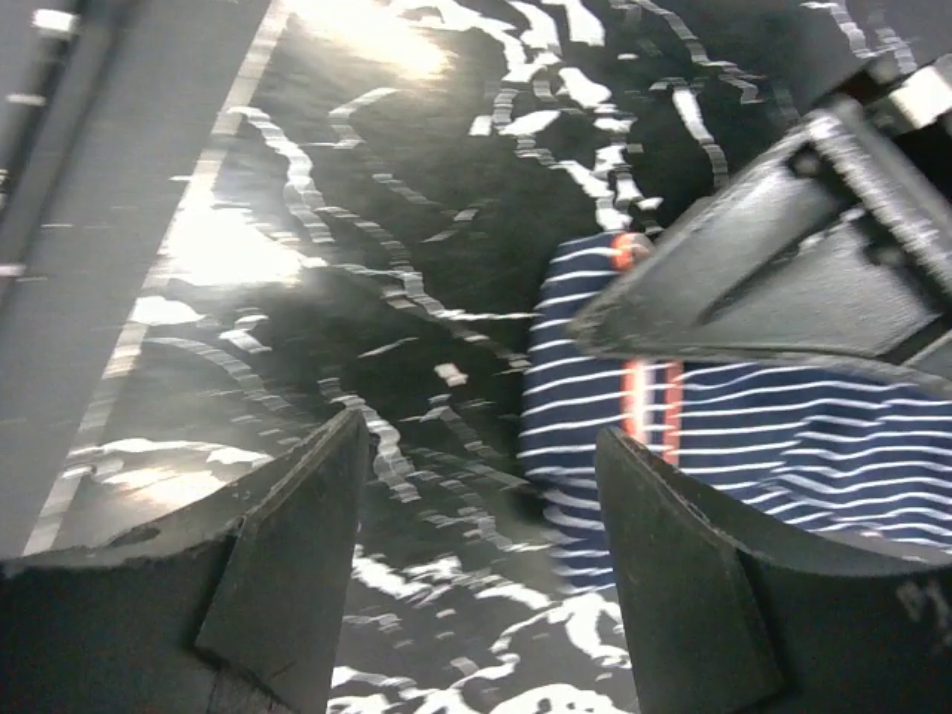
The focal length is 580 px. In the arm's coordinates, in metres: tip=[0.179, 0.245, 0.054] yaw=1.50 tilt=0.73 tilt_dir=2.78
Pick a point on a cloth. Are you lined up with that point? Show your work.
Cloth: pixel (824, 449)
Where the gripper would land if it went straight down: (443, 399)
Gap right in the picture ≈ 0.132 m
Gap up in the picture ≈ -0.022 m
Picture right, in the arm's axes = (cos(yaw), sin(yaw)) = (cos(1.50), sin(1.50)) = (0.071, 0.997)
Picture up, in the arm's axes = (-sin(yaw), cos(yaw)) = (-0.997, 0.071)
Move = gap right × picture right + gap up × picture up = 0.132 × (0.071, 0.997) + (-0.022) × (-0.997, 0.071) = (0.031, 0.130) m
New position = tip + move = (0.179, 0.245) + (0.031, 0.130) = (0.210, 0.375) m
Distance to move = √(0.031² + 0.130²) = 0.134 m
Lined up (within 0.02 m)? 0.134 ≥ 0.02, so no
